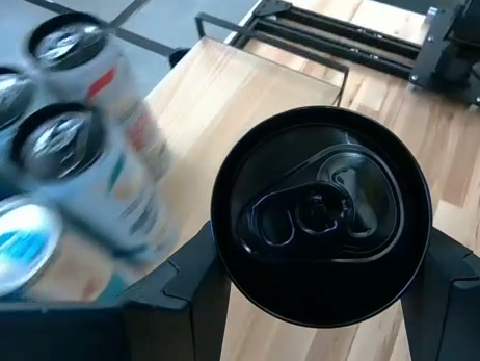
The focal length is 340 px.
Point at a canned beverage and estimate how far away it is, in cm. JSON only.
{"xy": [74, 52], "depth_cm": 21.6}
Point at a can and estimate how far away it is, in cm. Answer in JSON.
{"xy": [72, 153], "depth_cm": 17.8}
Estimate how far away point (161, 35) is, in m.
1.905
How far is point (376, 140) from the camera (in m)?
0.089
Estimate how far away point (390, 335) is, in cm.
7.3
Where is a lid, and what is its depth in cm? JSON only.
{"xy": [5, 246], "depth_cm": 17.4}
